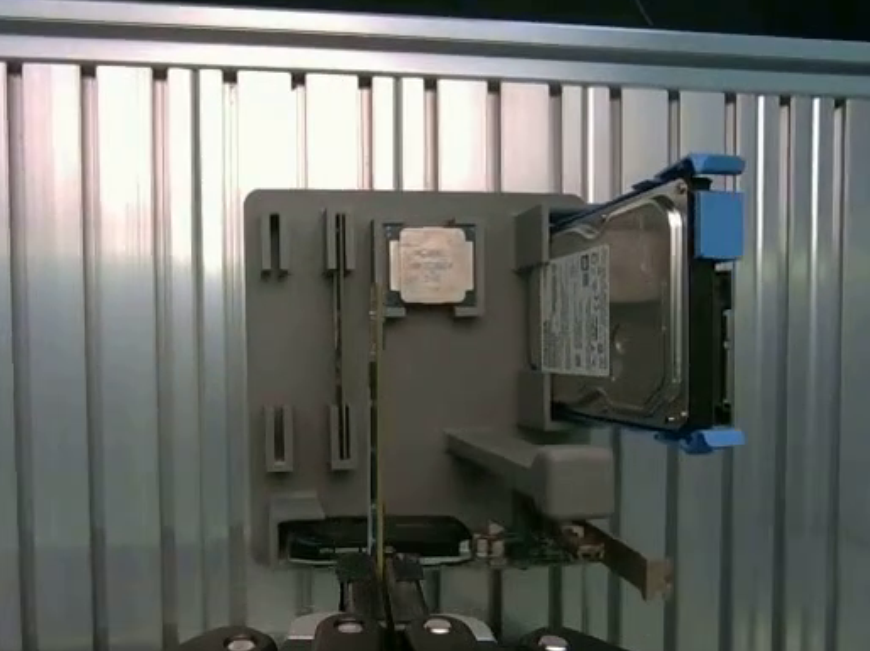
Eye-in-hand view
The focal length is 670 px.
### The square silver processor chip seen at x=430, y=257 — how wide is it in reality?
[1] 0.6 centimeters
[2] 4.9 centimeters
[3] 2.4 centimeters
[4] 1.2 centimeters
2

